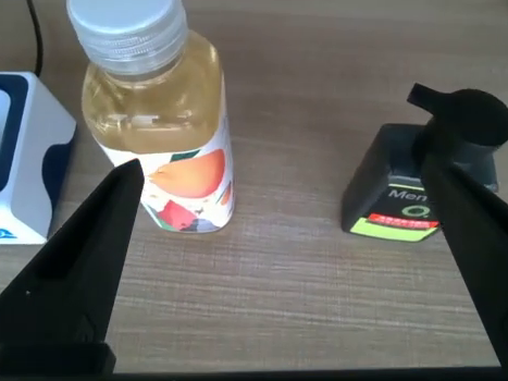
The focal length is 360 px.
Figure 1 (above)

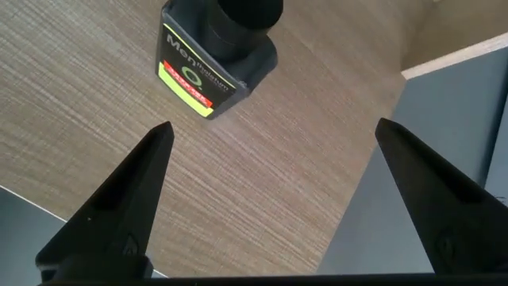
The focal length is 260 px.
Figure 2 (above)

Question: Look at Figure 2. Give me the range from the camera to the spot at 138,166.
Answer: Approximately 93 millimeters

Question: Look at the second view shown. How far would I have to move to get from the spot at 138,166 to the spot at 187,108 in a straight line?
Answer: Approximately 143 millimeters

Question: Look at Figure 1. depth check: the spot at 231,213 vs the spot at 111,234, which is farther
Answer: The spot at 231,213

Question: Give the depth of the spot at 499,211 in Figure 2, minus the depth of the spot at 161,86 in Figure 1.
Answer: -91 millimeters

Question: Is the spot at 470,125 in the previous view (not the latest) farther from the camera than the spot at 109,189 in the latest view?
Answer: Yes

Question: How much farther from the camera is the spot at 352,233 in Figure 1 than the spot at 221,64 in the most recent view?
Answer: 148 millimeters

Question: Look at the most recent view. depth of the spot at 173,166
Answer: Approximately 222 millimeters

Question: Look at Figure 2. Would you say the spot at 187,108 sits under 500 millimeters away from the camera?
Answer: Yes

